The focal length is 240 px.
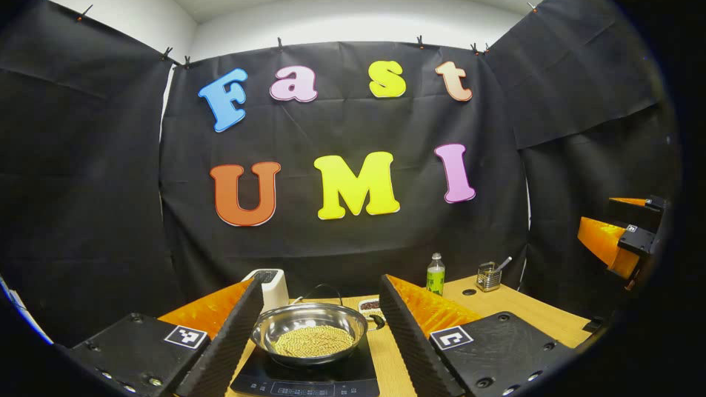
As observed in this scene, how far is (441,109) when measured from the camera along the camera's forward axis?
0.982 metres

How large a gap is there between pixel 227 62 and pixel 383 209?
3.877ft

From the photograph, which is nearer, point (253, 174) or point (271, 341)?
point (271, 341)

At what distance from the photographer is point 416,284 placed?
3.049 feet

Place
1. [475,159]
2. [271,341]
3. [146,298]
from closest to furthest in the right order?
[271,341]
[146,298]
[475,159]

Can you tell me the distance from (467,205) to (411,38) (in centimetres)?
116.5

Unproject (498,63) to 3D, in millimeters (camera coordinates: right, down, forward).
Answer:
(845, -809, 923)

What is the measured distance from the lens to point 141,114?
0.683m

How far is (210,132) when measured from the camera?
2.981 feet

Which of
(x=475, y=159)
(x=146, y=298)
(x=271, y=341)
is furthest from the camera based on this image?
(x=475, y=159)

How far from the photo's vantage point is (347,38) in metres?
1.075

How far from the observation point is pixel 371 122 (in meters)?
0.989

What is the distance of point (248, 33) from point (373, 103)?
1.359 m

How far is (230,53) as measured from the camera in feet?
3.120

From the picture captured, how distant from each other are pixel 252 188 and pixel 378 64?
0.910 meters

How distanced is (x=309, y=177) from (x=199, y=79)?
34.45 inches

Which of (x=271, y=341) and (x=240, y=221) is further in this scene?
(x=240, y=221)

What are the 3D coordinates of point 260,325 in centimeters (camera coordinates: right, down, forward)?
(-21.2, 36.0, 46.9)

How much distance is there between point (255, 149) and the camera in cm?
94.4

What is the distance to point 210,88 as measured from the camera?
0.912 meters

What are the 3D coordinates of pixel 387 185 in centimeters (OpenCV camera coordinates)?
(14.6, -6.0, 97.8)

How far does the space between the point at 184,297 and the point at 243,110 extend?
1038mm
